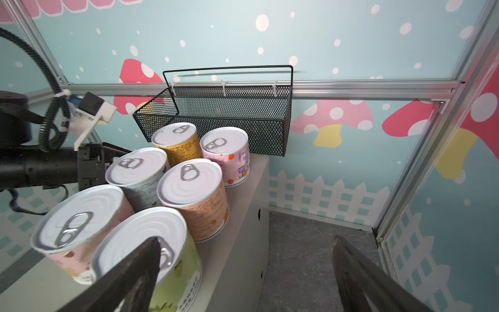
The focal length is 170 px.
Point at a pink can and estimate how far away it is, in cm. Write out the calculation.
Location: (224, 143)
Endpoints: (221, 127), (235, 185)
Apparent size = √((235 - 221)² + (185 - 127)²) = 60 px
Real size ≈ 9.3 cm
Depth = focal length · real size / apparent size = 170 · 9.3 / 60 = 26.4 cm
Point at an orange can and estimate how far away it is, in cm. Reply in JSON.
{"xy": [175, 138], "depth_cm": 28.8}
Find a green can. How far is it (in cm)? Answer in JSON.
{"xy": [160, 222], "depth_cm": 16.3}
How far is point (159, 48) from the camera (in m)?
0.519
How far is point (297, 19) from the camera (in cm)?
38.4
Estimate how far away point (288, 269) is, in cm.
49.5
